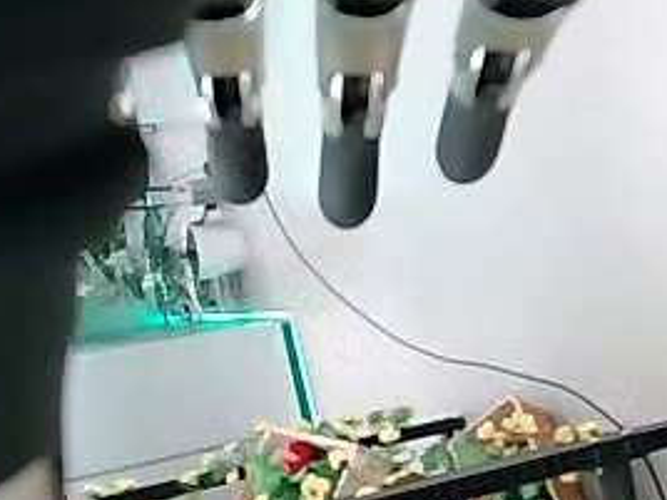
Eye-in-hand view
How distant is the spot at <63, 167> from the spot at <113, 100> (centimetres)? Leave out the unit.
0.8

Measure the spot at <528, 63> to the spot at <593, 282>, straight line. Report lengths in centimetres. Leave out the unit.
128.2

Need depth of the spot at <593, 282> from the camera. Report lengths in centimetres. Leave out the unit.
137.9

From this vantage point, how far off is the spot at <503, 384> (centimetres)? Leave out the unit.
164.2

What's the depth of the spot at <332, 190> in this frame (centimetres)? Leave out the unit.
19.5

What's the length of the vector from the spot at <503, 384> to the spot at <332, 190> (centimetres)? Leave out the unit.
151.8

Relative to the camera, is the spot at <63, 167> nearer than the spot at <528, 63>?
Yes

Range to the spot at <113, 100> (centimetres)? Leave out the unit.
6.6

